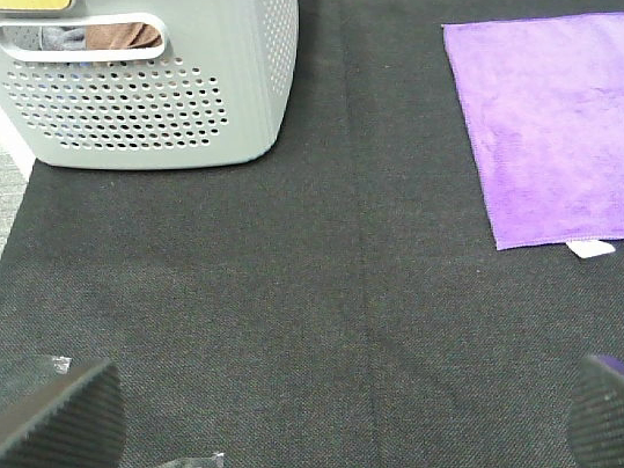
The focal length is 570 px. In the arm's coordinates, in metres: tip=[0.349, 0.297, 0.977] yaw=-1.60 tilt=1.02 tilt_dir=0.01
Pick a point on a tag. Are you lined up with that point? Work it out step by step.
Tag: at (588, 248)
Spot straight below the gripper: below the image
Offset right in the image ≈ 0.144 m
Offset up in the image ≈ 0.172 m
Image right, in the arm's axes = (cos(yaw), sin(yaw)) = (cos(-1.60), sin(-1.60)) = (-0.029, -1.000)
Image up, in the arm's axes = (-sin(yaw), cos(yaw)) = (1.000, -0.029)
Move = offset right × image right + offset up × image up = 0.144 × (-0.029, -1.000) + 0.172 × (1.000, -0.029) = (0.168, -0.149) m
Goal = tip + move = (0.349, 0.297) + (0.168, -0.149) = (0.517, 0.148) m
Length of the move = √(0.168² + (-0.149)²) = 0.225 m
Lined up (within 0.02 m)? 0.225 ≥ 0.02, so no
